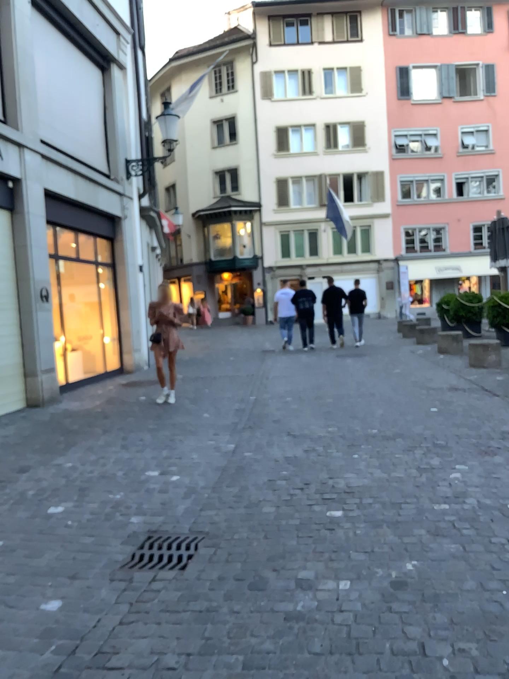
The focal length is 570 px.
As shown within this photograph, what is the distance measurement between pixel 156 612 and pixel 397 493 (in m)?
1.86

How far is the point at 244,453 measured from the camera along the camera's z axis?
4.92 metres

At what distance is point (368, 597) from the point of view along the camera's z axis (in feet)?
8.12

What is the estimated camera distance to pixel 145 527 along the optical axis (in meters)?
3.49

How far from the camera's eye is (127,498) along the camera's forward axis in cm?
401

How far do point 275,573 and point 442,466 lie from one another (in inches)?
76.5

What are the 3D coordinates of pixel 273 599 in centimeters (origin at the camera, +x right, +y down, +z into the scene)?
(9, 118, 251)

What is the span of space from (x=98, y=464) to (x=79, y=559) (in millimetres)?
1792

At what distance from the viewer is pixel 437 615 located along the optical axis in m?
2.30

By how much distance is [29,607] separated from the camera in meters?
2.61

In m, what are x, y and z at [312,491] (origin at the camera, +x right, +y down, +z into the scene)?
(0.41, 1.09, 3.91)

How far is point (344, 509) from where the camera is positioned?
3.53 m

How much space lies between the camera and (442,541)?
299cm

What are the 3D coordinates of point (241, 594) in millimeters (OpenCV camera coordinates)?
(-55, 1191, 2588)

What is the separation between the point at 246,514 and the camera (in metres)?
3.58
